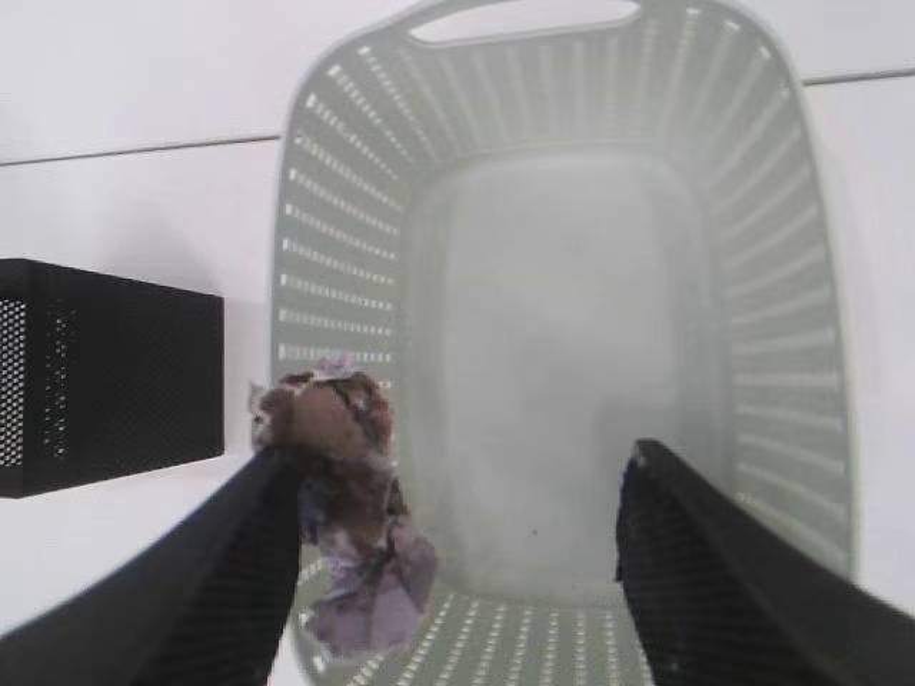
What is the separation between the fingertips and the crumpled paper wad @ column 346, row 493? around 19 millimeters
